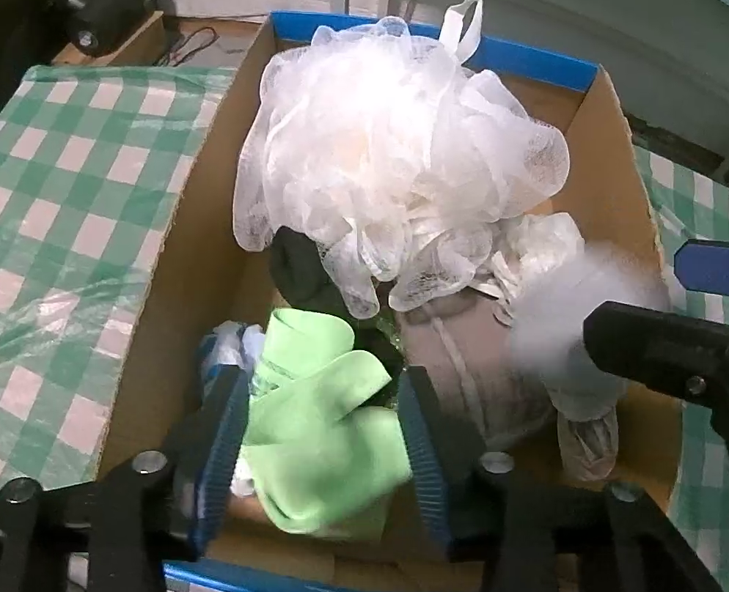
Seen from the camera, of the open cardboard box at pixel (x=175, y=279) and the green-and-white checked plastic cover at pixel (x=28, y=242) the further one is the green-and-white checked plastic cover.
Measured point to point, the open cardboard box at pixel (x=175, y=279) and the green-and-white checked plastic cover at pixel (x=28, y=242) are 8.4 inches apart.
Of the two, the blurred pale blue fluffy toy at pixel (x=571, y=330) and the spot at (x=38, y=328), the farther is the spot at (x=38, y=328).
The spot at (x=199, y=124) and the blurred pale blue fluffy toy at pixel (x=571, y=330) sit about 12.6 inches from each other.
Measured from the camera, the farther of the spot at (x=477, y=387) and the spot at (x=136, y=261) is the spot at (x=136, y=261).
